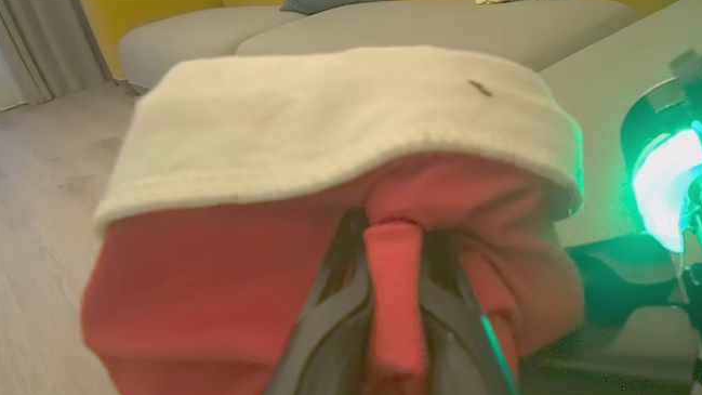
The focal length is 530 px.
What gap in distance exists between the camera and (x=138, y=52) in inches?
95.72

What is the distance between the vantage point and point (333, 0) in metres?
1.834

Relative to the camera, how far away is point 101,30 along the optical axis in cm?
272.3

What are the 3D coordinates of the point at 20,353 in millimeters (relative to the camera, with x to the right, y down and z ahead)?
(-636, 299, 1096)

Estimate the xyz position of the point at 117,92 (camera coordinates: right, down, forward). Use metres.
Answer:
(-1.286, -0.584, 3.022)

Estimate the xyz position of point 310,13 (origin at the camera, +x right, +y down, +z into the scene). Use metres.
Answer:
(-0.148, -0.669, 1.908)

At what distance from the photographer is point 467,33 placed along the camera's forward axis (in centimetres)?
109.4

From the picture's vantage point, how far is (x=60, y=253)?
1.434 m

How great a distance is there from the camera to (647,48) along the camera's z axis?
74.8 centimetres

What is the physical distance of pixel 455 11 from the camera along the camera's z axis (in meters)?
1.307

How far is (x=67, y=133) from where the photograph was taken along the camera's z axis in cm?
247.9

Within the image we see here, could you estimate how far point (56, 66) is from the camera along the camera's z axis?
3.368 m
